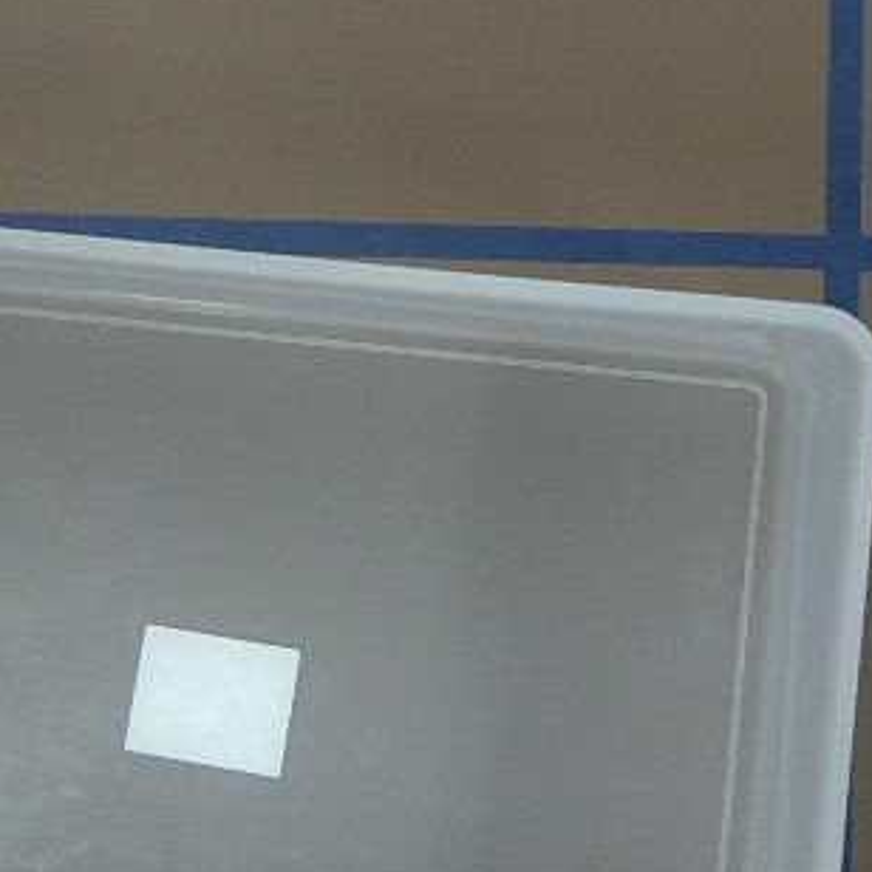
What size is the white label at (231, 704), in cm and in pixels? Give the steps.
Real span ≈ 4.4 cm
Opposite edges: (135, 688), (289, 714)
Span in pixels = √((289 - 135)² + (714 - 688)²) = 156 px
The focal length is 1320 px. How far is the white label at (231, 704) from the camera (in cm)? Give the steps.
Depth = focal length · real span / span in pixels = 1320 · 4.4 / 156 = 37.2 cm
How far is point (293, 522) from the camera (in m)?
0.37
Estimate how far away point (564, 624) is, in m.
0.37
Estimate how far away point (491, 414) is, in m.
0.37
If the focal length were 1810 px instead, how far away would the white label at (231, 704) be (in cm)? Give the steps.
Depth = focal length · real span / span in pixels = 1810 · 4.4 / 156 = 51.1 cm
